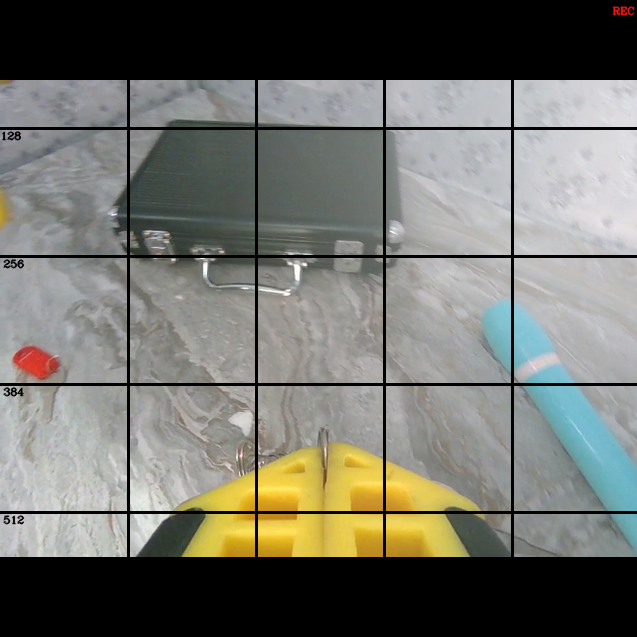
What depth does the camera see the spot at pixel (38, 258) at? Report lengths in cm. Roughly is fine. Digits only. 43
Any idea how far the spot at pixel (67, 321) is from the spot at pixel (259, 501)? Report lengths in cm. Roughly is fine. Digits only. 39
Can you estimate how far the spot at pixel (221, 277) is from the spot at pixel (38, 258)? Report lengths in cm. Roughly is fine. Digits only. 22
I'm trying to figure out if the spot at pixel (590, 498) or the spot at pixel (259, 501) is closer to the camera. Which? spot at pixel (259, 501)
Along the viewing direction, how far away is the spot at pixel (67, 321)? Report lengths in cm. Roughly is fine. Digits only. 38
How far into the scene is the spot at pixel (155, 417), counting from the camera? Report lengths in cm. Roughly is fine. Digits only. 32
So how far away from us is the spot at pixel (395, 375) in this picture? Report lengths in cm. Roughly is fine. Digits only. 34
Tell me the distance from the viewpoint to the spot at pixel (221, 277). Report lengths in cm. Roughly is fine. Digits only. 42
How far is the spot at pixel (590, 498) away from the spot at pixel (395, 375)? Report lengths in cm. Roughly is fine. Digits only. 17
